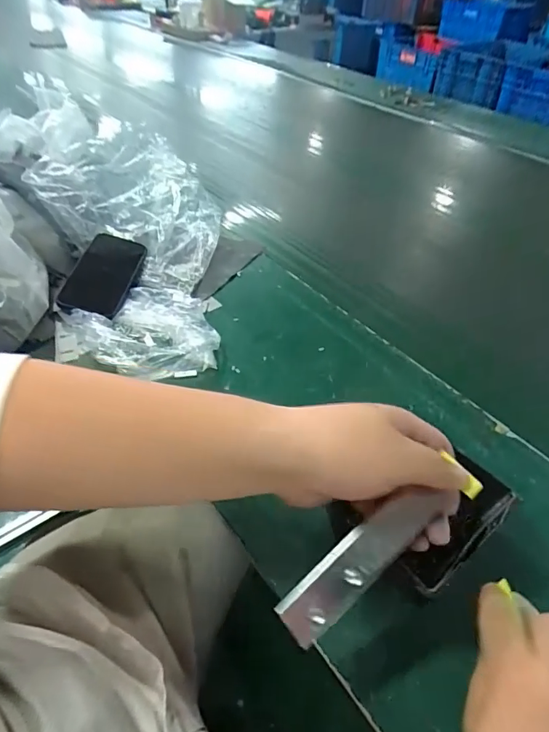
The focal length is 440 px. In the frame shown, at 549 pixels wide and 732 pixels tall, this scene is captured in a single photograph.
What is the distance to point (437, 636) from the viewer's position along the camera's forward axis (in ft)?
1.045

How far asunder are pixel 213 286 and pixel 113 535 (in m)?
0.347

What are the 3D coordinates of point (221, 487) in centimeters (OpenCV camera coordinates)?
(-3.4, 7.8, 28.3)

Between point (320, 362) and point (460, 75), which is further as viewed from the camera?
point (460, 75)

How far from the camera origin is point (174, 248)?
700mm

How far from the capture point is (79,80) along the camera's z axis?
5.883ft

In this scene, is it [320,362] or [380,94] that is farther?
[380,94]

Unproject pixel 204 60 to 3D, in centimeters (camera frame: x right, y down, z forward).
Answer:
(-33.1, -143.6, 206.5)

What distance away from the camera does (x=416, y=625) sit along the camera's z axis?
32.4cm

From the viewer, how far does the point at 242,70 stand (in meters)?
2.132

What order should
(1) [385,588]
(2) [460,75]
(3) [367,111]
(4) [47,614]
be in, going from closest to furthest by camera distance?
(1) [385,588] < (4) [47,614] < (3) [367,111] < (2) [460,75]

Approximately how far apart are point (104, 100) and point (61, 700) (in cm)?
188.2

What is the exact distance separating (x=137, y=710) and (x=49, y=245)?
55.2 cm

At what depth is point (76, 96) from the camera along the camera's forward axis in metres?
1.754

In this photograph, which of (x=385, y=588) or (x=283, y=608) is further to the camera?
(x=385, y=588)

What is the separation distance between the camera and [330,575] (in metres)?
0.270

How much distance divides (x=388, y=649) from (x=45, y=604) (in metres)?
0.309

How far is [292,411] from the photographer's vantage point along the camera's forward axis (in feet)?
0.900

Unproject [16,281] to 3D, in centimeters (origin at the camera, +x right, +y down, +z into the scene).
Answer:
(-29.5, -9.7, 50.2)

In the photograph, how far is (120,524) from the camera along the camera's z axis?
19.71 inches

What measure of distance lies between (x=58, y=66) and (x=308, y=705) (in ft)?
8.463

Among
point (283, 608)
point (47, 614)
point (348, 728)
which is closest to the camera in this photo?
point (283, 608)

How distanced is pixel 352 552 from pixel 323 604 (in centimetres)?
3.5
